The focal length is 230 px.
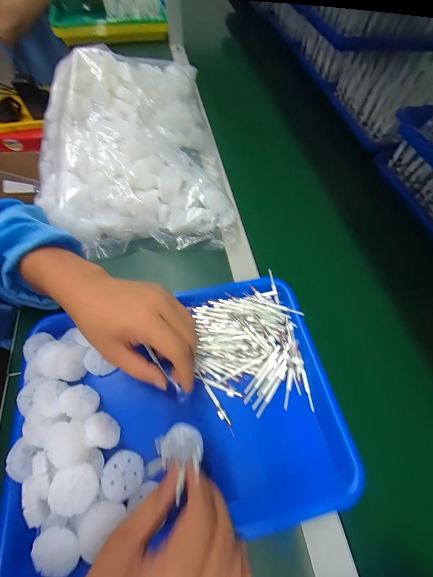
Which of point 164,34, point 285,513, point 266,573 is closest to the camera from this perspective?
point 285,513

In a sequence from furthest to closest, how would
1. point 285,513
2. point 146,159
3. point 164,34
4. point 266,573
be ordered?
point 164,34 → point 146,159 → point 266,573 → point 285,513

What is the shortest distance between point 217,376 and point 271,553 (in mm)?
205

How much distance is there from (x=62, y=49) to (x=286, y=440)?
3.829 ft

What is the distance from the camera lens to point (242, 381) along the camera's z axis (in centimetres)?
28.0

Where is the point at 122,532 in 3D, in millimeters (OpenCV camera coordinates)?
(-67, 174, 166)

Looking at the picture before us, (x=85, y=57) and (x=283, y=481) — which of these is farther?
(x=85, y=57)

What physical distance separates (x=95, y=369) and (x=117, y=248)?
181 millimetres

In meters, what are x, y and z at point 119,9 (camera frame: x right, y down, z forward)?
(-0.237, -0.682, 0.570)

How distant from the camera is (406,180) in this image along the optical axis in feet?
1.438

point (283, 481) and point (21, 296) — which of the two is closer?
point (283, 481)

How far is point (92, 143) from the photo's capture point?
36.6 cm

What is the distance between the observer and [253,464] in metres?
0.239

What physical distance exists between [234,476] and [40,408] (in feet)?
0.664

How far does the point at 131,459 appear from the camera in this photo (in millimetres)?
237

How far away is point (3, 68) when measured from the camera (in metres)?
0.751

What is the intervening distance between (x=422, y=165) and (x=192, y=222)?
0.427 metres

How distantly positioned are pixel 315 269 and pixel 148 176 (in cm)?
77.4

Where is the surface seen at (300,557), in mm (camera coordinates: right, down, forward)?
(91, 291, 251)

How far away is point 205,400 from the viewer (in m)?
0.271

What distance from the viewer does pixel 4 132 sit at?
2.458ft

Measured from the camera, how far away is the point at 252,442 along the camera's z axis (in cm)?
25.1

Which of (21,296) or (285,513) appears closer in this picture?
(285,513)
